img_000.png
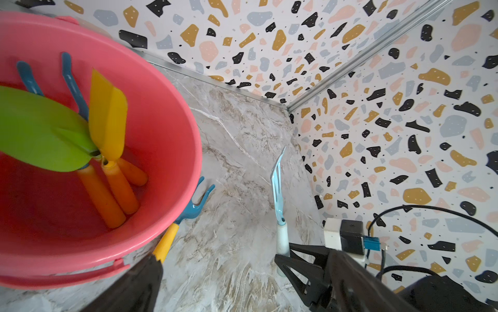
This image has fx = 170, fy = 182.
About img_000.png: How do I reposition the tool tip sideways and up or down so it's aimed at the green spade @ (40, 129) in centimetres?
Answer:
It needs 19.7 cm to the left and 4.0 cm up.
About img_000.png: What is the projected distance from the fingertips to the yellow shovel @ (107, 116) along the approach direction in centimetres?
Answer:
The yellow shovel @ (107, 116): 11.9 cm.
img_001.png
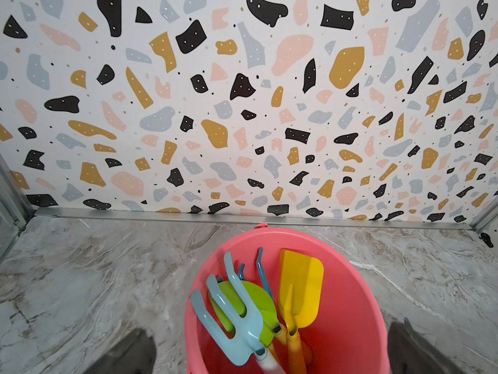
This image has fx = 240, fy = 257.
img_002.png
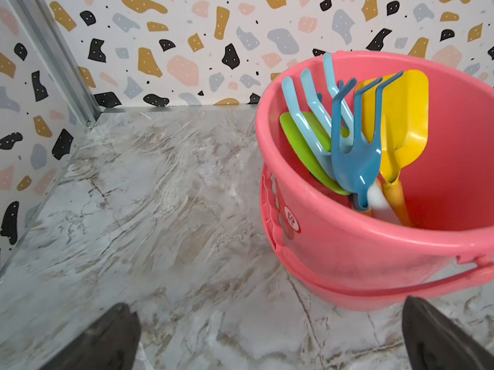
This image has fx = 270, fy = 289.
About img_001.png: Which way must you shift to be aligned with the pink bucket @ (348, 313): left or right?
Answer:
Right, I think.
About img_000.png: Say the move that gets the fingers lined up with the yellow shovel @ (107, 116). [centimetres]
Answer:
Roughly 14.4 cm to the left and 4.6 cm up.
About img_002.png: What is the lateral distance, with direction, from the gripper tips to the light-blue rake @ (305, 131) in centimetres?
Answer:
Probably 2.9 cm to the right.
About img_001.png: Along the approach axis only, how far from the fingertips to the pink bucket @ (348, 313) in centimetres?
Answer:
15.1 cm forward.
